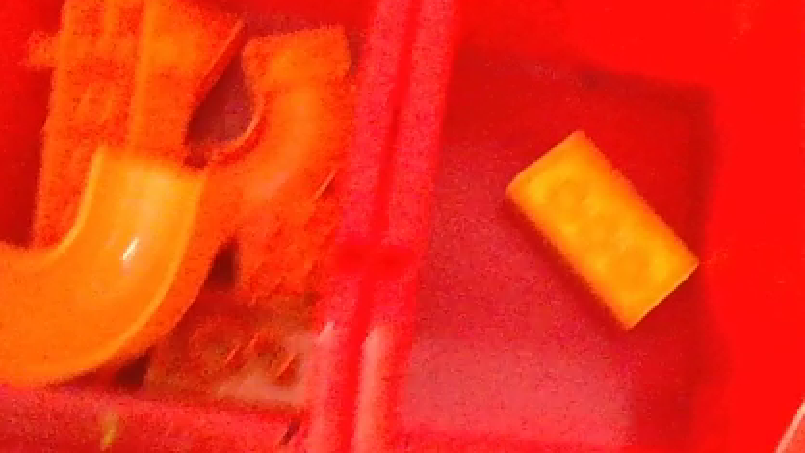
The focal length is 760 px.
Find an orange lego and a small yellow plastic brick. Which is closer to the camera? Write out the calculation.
Orange lego: at (137, 53), depth ≈ 20.7 cm
Small yellow plastic brick: at (582, 205), depth ≈ 25.8 cm
Comparison: 20.7 < 25.8
Closer: orange lego
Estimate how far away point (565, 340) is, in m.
0.261
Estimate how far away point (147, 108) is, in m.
0.209
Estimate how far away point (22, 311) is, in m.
0.195
